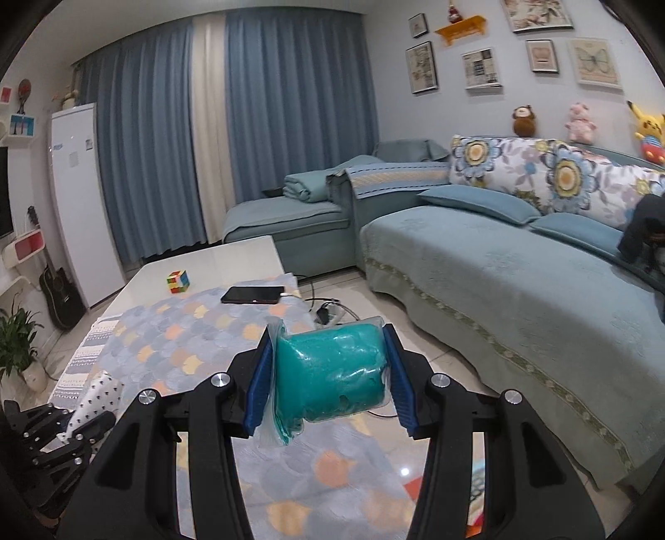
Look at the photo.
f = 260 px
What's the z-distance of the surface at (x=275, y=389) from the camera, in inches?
Around 3.9in
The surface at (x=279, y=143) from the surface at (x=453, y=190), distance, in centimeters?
Around 163.7cm
